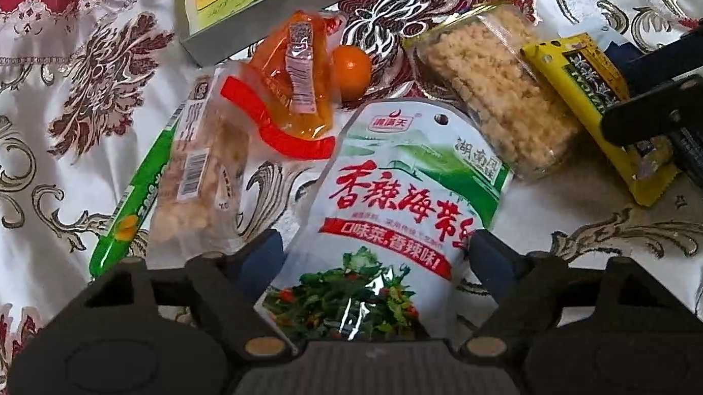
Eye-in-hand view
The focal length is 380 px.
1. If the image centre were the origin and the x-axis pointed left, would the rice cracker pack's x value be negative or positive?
negative
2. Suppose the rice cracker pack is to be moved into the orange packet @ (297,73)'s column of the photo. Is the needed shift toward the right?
no
